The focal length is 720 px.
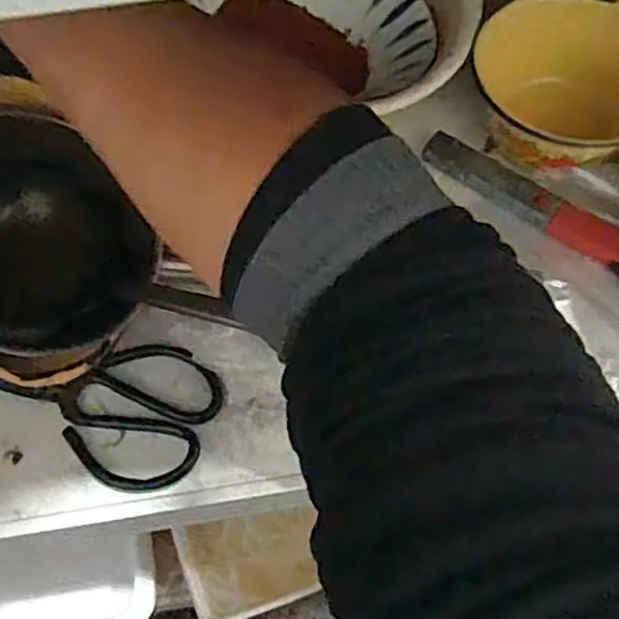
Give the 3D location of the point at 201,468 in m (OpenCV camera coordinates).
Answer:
(-0.072, 0.107, 0.483)

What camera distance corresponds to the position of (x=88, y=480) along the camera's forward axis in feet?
1.58

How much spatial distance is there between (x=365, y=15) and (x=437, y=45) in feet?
0.29

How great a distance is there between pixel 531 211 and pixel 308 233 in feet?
1.08

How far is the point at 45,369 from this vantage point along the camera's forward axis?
469mm

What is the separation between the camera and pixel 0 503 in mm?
476

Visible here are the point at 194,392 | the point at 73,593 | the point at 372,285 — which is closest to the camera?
the point at 372,285

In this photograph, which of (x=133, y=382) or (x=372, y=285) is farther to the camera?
(x=133, y=382)

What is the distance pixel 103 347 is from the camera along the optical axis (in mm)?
498

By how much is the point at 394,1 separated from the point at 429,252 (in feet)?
1.41

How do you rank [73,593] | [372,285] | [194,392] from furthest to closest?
[73,593] → [194,392] → [372,285]

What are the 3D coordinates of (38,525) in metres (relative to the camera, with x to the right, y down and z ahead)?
(-0.177, 0.142, 0.473)

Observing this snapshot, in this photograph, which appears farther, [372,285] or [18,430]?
[18,430]

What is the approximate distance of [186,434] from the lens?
48.0 centimetres

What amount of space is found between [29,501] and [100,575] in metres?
0.38

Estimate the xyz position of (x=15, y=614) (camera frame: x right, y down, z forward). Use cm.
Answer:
(-31.8, 33.2, 78.2)

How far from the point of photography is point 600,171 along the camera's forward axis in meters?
0.54

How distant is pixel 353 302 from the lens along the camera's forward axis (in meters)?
0.25

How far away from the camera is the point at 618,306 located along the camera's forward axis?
50.3 cm

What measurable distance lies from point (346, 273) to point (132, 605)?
66.6 cm

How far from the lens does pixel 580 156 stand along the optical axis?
0.52 m

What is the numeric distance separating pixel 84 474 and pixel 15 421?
0.07 m
